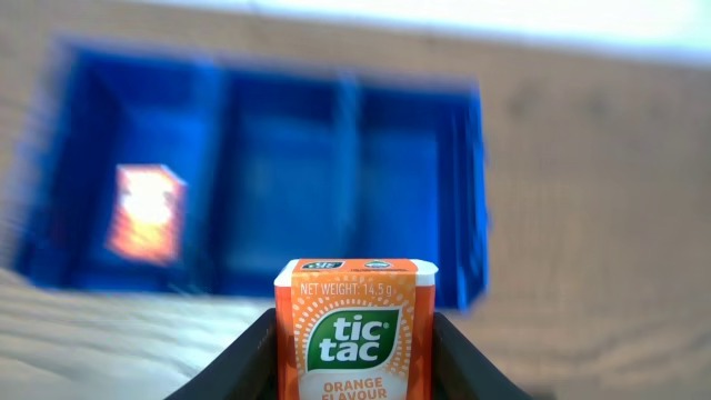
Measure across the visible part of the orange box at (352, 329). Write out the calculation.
Real size ≈ 3.2 cm
Edge pixels: (277, 329), (431, 329)
Size in the image = 431 - 277 = 154 px
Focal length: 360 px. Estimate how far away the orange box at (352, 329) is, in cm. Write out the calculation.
Depth = focal length · real size / size in the image = 360 · 3.2 / 154 = 7.5 cm
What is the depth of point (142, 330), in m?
0.28
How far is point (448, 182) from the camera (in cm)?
29.9
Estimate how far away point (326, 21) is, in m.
0.37
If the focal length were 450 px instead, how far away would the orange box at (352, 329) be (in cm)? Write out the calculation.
Depth = focal length · real size / size in the image = 450 · 3.2 / 154 = 9.4 cm
